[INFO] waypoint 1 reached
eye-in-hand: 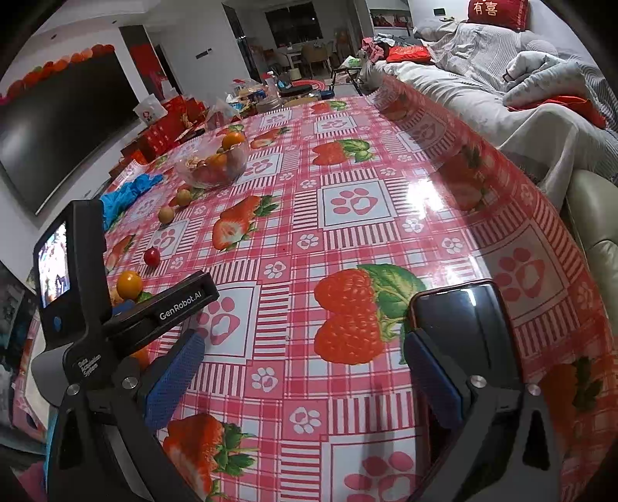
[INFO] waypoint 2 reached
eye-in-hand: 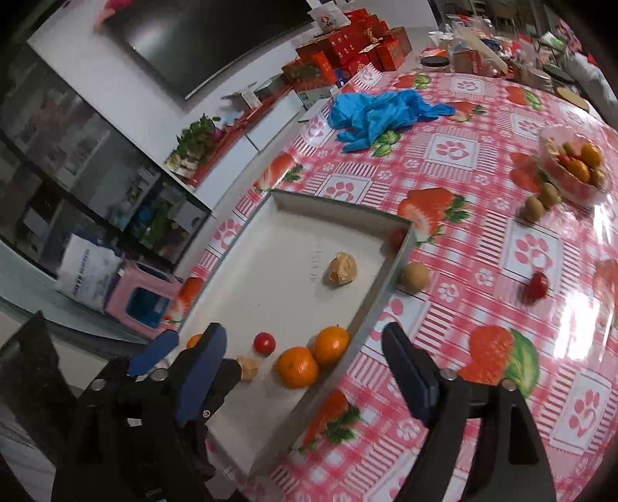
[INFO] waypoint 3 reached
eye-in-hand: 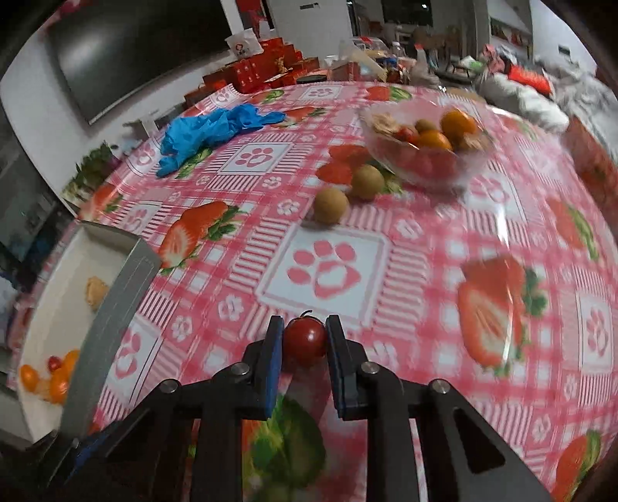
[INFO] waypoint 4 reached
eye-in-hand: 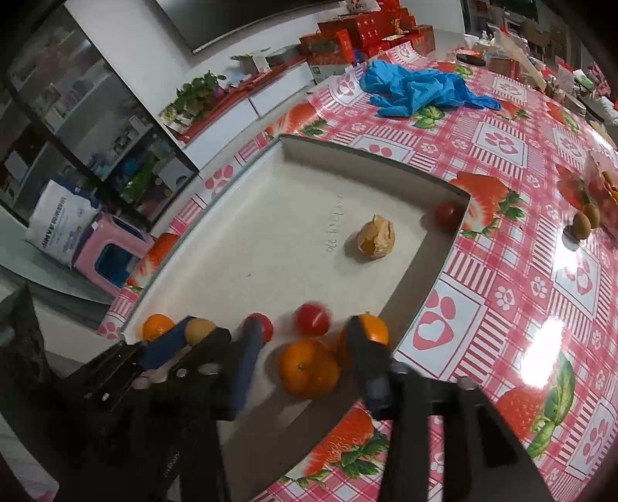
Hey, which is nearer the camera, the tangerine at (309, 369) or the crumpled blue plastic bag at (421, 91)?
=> tangerine
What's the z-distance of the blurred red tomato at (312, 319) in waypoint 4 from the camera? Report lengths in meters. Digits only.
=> 0.156
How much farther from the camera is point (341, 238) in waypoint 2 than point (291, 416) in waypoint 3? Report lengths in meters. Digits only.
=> 0.162
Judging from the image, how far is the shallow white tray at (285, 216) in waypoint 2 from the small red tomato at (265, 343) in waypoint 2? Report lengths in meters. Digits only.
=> 0.180
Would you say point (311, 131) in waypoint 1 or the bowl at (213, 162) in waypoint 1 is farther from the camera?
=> point (311, 131) in waypoint 1
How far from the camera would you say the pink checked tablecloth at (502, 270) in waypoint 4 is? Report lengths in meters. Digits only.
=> 0.138
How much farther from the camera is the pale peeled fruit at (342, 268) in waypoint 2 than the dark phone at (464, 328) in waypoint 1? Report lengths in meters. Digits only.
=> 0.099
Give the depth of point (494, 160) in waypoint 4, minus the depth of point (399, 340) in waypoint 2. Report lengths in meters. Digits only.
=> 0.087
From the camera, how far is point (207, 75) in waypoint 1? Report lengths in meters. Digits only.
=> 3.076
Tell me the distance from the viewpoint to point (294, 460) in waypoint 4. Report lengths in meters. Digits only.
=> 0.128
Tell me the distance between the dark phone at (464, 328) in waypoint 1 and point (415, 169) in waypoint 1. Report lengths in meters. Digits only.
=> 0.201
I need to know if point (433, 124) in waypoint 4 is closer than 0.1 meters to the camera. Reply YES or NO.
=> NO
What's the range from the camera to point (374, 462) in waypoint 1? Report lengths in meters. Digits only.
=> 0.100
